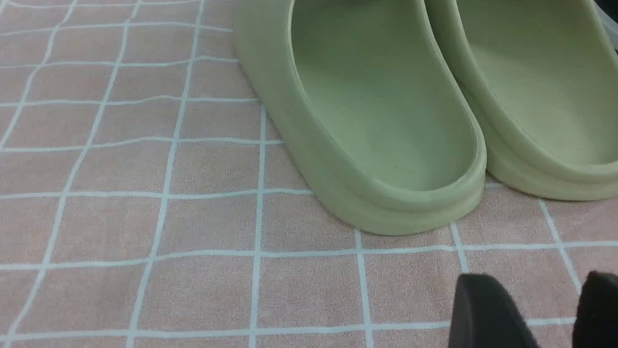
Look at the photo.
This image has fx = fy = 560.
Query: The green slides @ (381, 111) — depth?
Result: 31.5 cm
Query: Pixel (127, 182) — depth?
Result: 29.6 cm
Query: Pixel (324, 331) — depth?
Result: 23.3 cm
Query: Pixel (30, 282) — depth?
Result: 25.2 cm
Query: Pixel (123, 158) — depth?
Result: 31.0 cm
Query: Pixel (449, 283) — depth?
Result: 25.0 cm
